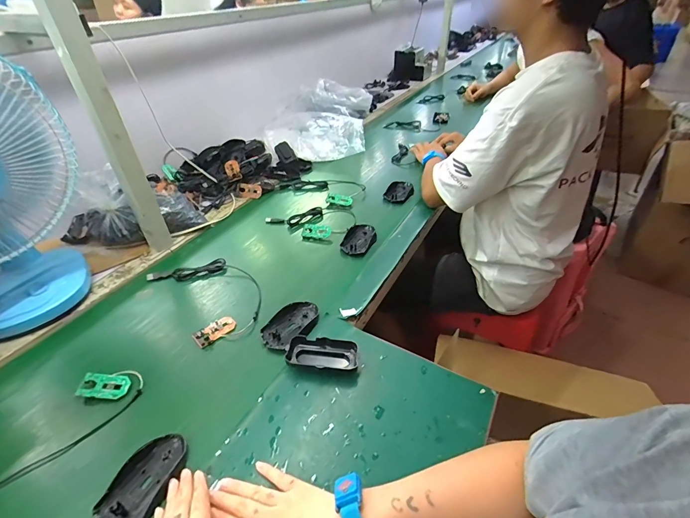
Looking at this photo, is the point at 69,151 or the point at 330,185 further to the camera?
the point at 330,185

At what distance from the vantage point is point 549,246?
0.835 metres

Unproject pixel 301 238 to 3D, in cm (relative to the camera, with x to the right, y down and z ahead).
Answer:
(-10.3, -4.8, 84.4)

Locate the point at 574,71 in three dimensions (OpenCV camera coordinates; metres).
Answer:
(0.419, -0.342, 0.642)

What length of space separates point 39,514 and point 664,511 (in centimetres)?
70.9

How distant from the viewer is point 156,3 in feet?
6.239

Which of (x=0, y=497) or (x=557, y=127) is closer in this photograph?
(x=0, y=497)

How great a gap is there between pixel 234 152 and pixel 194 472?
87.2 centimetres

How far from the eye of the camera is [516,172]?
0.763 m

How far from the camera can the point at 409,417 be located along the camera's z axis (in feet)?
1.622

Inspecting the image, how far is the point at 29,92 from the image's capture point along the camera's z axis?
518 mm

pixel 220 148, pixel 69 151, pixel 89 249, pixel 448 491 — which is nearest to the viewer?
pixel 448 491

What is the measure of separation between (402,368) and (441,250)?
27.99 inches

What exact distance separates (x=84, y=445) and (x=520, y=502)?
0.653 meters

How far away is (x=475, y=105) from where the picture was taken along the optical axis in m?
1.843

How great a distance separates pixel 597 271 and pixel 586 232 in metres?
0.171

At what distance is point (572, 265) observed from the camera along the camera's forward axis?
128.1 centimetres

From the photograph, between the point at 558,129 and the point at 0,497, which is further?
the point at 558,129

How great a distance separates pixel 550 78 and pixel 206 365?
882 millimetres

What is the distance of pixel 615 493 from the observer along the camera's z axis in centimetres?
23.1

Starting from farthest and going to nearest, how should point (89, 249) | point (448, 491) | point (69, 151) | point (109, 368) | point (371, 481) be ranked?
point (89, 249) → point (109, 368) → point (69, 151) → point (371, 481) → point (448, 491)

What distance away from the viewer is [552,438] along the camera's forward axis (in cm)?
34.9

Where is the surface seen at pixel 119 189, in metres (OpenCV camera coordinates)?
(-0.469, -0.145, 0.732)
